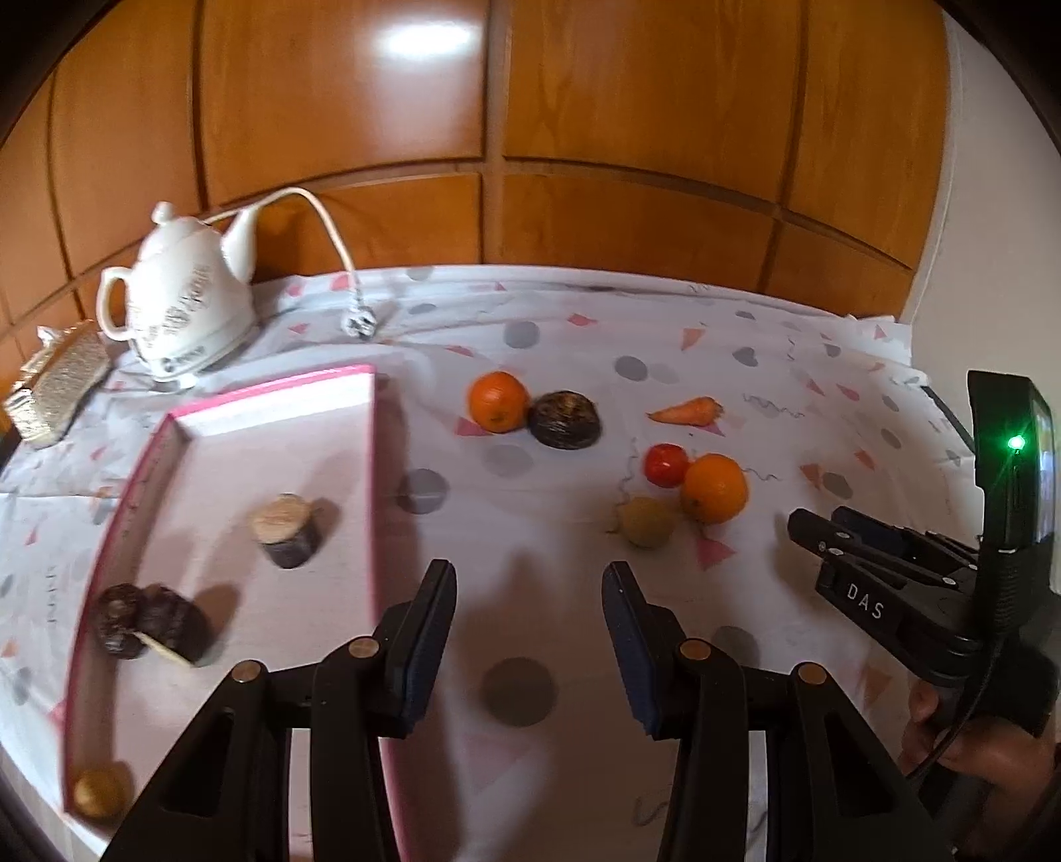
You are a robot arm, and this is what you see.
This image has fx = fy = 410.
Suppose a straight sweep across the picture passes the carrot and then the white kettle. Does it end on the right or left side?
left
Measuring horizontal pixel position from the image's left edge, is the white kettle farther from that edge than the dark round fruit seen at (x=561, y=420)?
no
